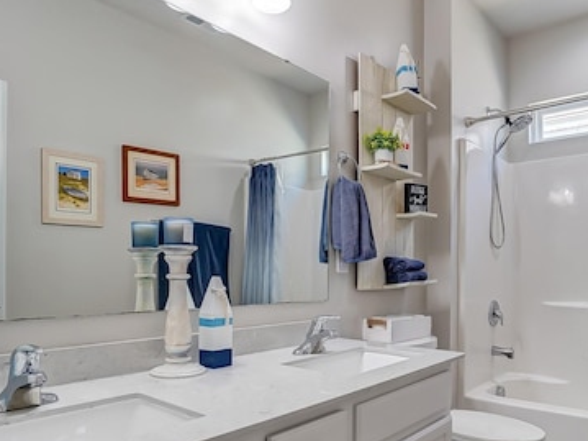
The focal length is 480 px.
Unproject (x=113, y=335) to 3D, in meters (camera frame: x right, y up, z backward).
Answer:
(-0.48, -0.31, -1.30)

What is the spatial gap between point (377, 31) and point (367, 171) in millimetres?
724

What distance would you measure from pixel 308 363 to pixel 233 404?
58cm

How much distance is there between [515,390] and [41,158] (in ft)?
9.00

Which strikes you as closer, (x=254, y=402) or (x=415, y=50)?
(x=254, y=402)

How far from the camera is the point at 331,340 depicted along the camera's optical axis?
74.4 inches

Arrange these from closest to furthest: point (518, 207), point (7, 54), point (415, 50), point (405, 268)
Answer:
point (7, 54) < point (405, 268) < point (415, 50) < point (518, 207)

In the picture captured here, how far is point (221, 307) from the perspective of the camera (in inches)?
53.2

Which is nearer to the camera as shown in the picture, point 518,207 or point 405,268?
point 405,268

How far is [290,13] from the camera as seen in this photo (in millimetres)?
1909

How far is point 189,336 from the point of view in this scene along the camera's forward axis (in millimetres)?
1277

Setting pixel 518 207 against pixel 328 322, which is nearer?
pixel 328 322

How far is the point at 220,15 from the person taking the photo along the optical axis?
1645 mm

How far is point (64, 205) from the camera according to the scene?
123 centimetres

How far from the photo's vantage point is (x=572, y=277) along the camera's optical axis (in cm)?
282

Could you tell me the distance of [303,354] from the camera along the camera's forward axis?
159 centimetres

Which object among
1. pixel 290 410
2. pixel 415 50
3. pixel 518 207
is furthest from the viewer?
pixel 518 207

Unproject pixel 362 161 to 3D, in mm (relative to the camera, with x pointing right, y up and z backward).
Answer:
(311, 254, -2132)

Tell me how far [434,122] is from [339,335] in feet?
4.24

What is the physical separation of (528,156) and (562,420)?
68.5 inches

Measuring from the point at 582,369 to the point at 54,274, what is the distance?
2.84 meters

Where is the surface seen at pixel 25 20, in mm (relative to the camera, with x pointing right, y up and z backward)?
(-622, 459, -1224)

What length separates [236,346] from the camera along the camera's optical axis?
1.56 m
